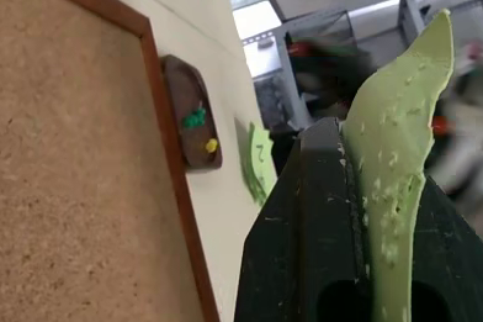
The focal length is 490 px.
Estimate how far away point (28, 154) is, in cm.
17.7
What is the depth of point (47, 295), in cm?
16.7
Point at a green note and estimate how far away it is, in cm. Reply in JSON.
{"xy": [387, 133], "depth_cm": 7.5}
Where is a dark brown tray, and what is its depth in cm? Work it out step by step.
Pixel: (184, 83)
Endpoints: (178, 58), (206, 167)
Span in the image = √((206 − 178)² + (167 − 58)²) = 113 px
Actual span ≈ 8.7 cm
Distance from the camera = focal length × actual span ÷ span in the image = 490 × 8.7 ÷ 113 = 37.7 cm
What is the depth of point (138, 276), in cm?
22.7
